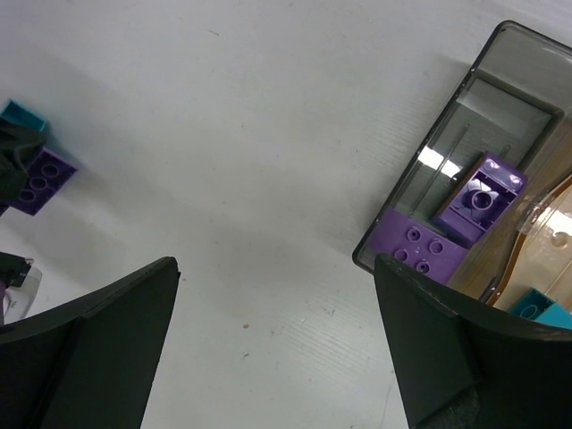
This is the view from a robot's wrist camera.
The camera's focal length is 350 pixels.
**Question:** On the screen, to get to the purple lego at [398, 236], which vertical direction does the purple brick at [50, 170] need to take?
**Answer:** Down.

**Question:** To end up at the purple brick at [50, 170], should the purple lego at [398, 236] be nudged left or right?
**Answer:** Left.

